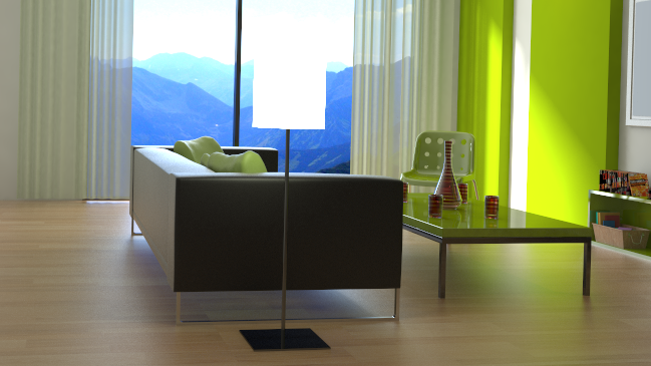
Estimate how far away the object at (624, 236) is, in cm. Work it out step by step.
Edge pixels: (593, 234), (648, 238)
True span: about 37.7 cm
Span in the image = sqrt((648 - 593)^2 + (238 - 234)^2) = 55 px
Focal length: about 890 px
Depth = focal length * true span / span in the image = 890 * 37.7 / 55 = 610.1 cm
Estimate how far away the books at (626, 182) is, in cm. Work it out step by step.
Edge pixels: (599, 181), (648, 185)
True span: about 33.9 cm
Span in the image = sqrt((648 - 599)^2 + (185 - 181)^2) = 49 px
Depth = focal length * true span / span in the image = 890 * 33.9 / 49 = 615.7 cm
